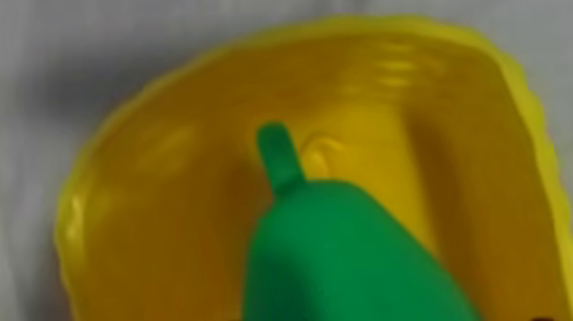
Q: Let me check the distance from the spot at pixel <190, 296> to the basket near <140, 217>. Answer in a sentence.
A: My estimate is 5.2 cm.
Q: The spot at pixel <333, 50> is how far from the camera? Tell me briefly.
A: 24.1 cm.
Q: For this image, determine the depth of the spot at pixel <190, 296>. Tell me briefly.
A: Looks like 30.8 cm.
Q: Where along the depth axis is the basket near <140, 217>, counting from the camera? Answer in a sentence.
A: I'd estimate 28.3 cm.
